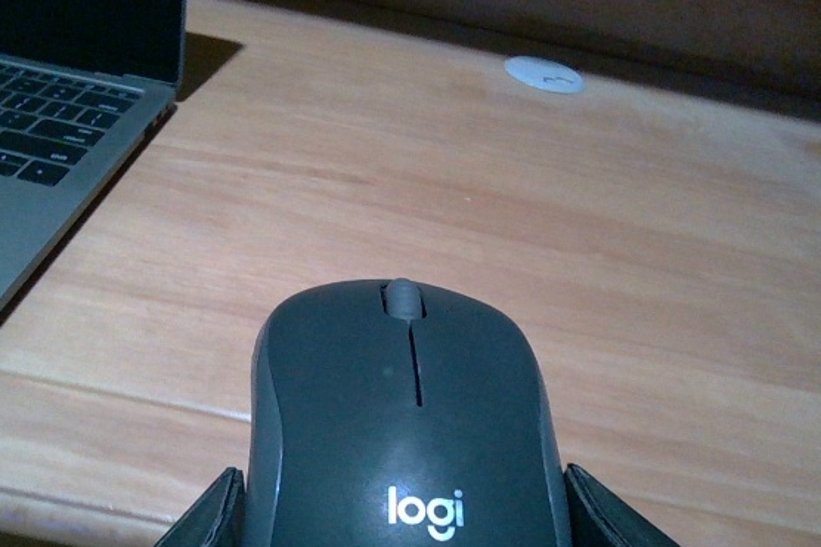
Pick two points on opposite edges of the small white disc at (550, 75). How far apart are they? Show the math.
Real size: about 6.6 cm
Endpoints: (503, 64), (583, 84)
Size in the image = sqrt((583 - 503)^2 + (84 - 64)^2) = 82 px
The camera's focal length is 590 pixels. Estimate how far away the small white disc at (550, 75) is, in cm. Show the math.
Depth = focal length * real size / size in the image = 590 * 6.6 / 82 = 47.5 cm
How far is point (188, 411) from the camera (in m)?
0.191
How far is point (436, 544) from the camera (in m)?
0.083
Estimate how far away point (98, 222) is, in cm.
25.2
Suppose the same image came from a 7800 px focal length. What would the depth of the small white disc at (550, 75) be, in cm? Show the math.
Depth = focal length * real size / size in the image = 7800 * 6.6 / 82 = 627.8 cm
